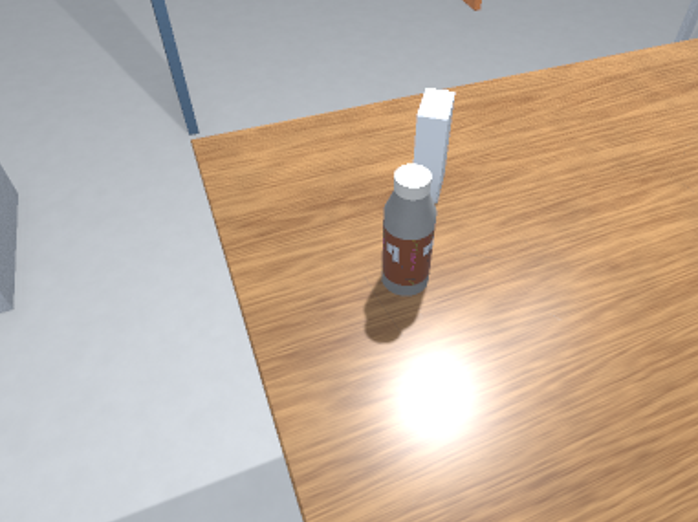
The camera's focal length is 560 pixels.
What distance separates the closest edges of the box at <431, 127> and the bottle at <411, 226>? about 4 inches
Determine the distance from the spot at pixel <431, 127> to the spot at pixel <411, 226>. about 5 inches
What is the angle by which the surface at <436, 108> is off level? about 2°
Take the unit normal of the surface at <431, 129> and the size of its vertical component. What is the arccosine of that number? about 90°
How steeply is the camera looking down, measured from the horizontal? about 48°
